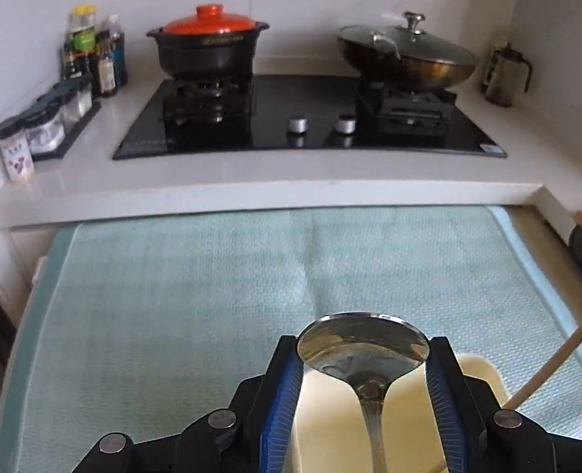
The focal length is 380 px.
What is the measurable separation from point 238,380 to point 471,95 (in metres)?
0.995

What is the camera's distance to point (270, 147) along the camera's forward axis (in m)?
0.624

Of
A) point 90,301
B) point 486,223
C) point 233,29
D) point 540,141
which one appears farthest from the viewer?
point 540,141

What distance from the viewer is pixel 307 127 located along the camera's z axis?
687 mm

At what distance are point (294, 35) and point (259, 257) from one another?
2.336ft

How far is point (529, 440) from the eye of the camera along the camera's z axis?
58 millimetres

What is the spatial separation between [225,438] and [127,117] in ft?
2.641

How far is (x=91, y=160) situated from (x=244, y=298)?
0.397 m

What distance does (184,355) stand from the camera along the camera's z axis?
39.7 centimetres

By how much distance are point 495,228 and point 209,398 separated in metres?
0.510

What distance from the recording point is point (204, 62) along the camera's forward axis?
2.149ft

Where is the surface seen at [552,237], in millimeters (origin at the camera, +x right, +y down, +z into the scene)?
(470, -2, 569)

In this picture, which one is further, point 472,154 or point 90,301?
point 472,154

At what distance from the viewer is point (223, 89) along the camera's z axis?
2.349 ft

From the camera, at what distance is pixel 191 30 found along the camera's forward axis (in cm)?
61.0

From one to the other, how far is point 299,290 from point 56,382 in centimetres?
32.8

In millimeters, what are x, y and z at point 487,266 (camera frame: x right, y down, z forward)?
(291, 44, 510)

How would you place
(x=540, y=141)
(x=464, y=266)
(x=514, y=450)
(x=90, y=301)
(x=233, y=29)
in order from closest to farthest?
(x=514, y=450) → (x=90, y=301) → (x=464, y=266) → (x=233, y=29) → (x=540, y=141)

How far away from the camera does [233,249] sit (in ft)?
1.704

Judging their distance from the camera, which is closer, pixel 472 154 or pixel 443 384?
pixel 443 384

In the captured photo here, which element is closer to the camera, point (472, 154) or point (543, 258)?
point (543, 258)

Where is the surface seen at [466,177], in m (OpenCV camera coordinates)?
(0.296, -0.104, 0.590)

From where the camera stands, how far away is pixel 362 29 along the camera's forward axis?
759 millimetres
